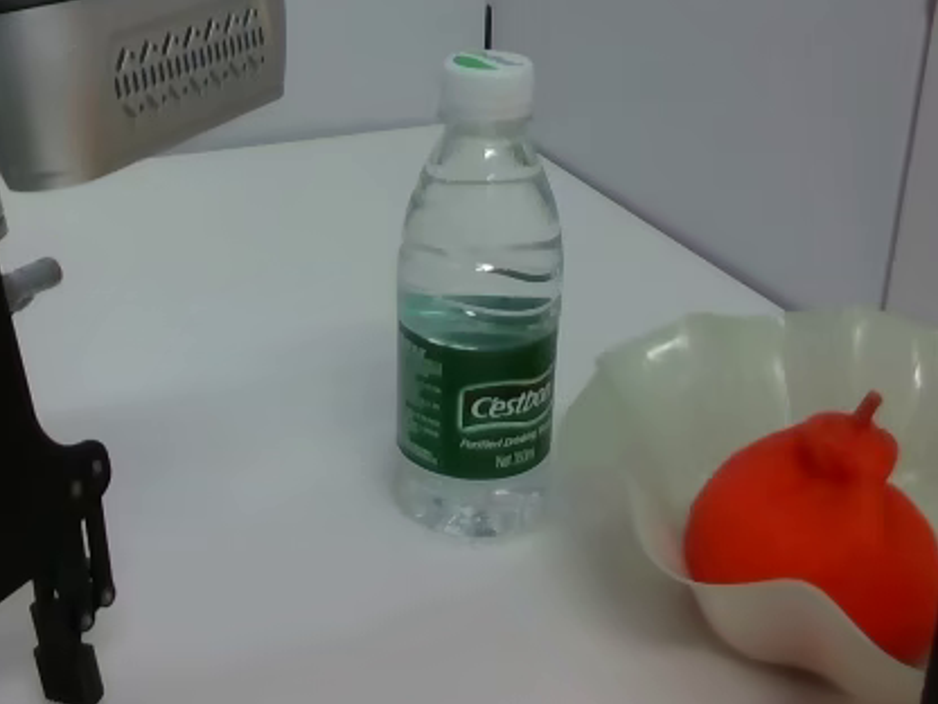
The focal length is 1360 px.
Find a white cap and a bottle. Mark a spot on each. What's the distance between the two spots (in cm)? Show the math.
White cap: at (483, 84), depth ≈ 45.1 cm
Bottle: at (479, 269), depth ≈ 47.0 cm
Gap in the image plane ≈ 6.2 cm
Depth gap = 47.0 - 45.1 = 1.9 cm
Total distance = √(gap in the image plane² + depth gap²) = √(6.2² + 1.9²) = 6.5 cm
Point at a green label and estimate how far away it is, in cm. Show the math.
Position in the image: (474, 407)
Edges: (400, 400), (551, 409)
Span in the image = √((551 - 400)² + (409 - 400)²) = 151 px
True span ≈ 5.5 cm
Depth = focal length × true span / span in the image = 1360 × 5.5 / 151 = 49.5 cm
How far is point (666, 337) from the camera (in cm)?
54.8
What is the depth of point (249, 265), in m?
0.74
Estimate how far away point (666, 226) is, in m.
0.79
